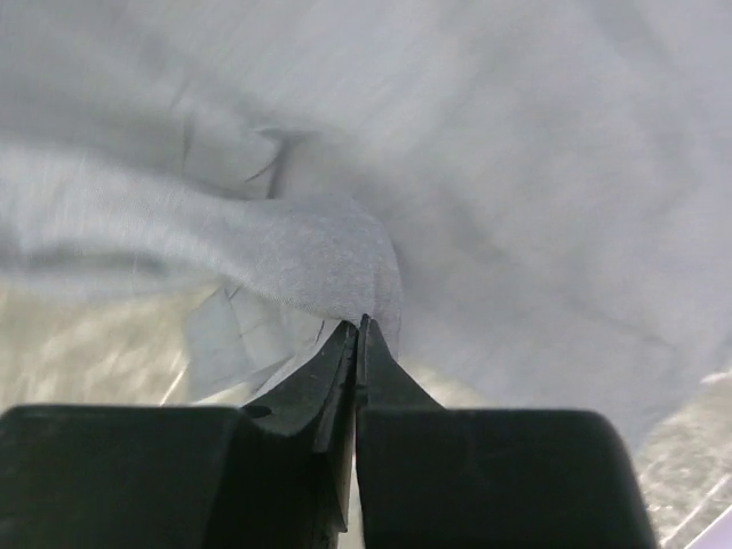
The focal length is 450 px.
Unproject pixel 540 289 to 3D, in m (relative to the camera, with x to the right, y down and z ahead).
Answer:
(0.119, 0.013, 0.322)

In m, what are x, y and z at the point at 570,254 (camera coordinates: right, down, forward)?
(0.138, -0.013, 0.317)

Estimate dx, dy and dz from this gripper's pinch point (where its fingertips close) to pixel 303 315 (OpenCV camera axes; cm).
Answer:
(-4.0, 0.9, 13.6)

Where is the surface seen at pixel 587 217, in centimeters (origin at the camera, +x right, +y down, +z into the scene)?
(14.8, -3.8, 31.1)

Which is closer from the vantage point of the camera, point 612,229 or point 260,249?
point 260,249

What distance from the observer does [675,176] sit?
315 millimetres

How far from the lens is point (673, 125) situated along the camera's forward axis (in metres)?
0.302

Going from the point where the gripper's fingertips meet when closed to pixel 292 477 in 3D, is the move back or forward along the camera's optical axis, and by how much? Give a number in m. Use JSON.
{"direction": "back", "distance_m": 0.097}

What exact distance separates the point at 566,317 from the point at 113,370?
31.9 centimetres

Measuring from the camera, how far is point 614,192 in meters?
0.309

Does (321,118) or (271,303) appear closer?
(321,118)

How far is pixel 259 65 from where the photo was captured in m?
0.242

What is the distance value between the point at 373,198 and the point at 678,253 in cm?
24.1

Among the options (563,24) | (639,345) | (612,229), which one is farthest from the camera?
(639,345)

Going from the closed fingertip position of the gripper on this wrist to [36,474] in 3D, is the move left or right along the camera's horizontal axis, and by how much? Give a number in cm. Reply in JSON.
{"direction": "left", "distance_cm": 1.8}

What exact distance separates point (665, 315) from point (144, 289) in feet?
1.248

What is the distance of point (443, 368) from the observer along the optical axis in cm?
33.5

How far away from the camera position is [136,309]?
0.282m

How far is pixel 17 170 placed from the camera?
9.49 inches

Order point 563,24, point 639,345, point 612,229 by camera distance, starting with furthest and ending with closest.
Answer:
point 639,345, point 612,229, point 563,24

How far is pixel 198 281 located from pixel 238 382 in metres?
0.072

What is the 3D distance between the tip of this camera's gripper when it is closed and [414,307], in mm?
163

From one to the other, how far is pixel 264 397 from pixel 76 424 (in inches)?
1.92

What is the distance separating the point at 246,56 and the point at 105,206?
114 millimetres

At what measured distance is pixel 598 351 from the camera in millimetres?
350

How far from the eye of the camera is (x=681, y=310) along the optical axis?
354 millimetres

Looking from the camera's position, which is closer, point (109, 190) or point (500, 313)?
point (109, 190)
